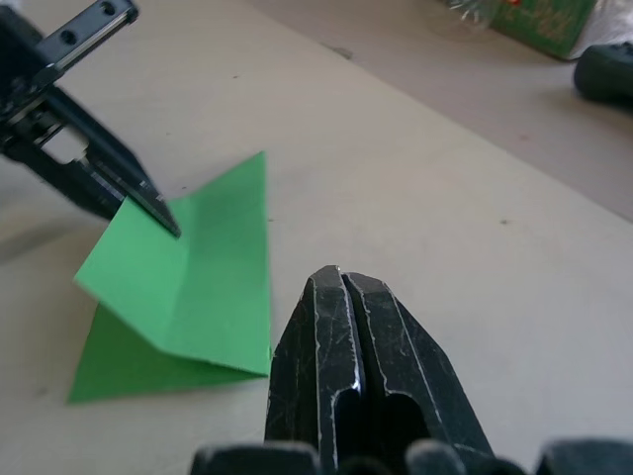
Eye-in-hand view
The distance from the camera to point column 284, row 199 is 7.9 in.
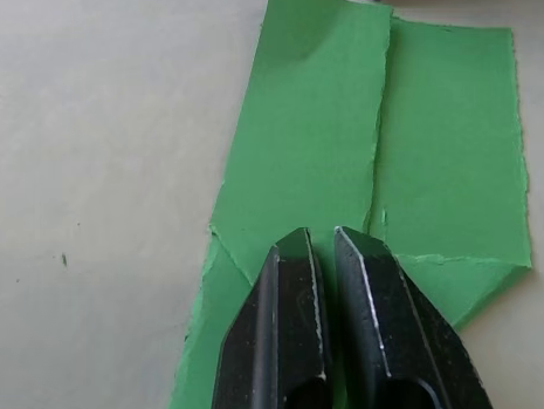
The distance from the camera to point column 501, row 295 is 3.8 in.
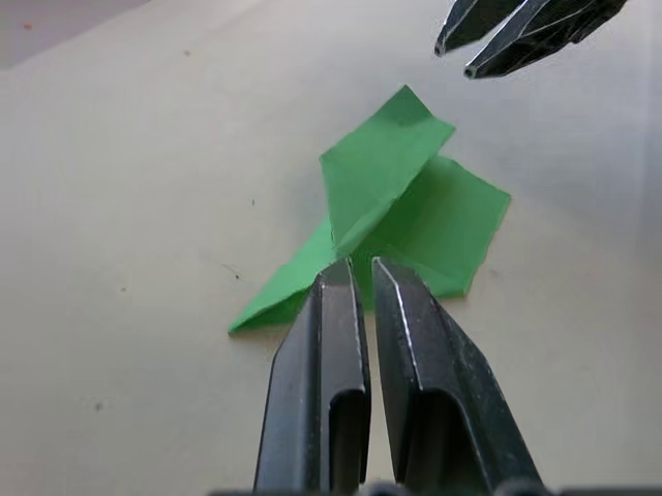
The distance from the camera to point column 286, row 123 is 8.8 in.
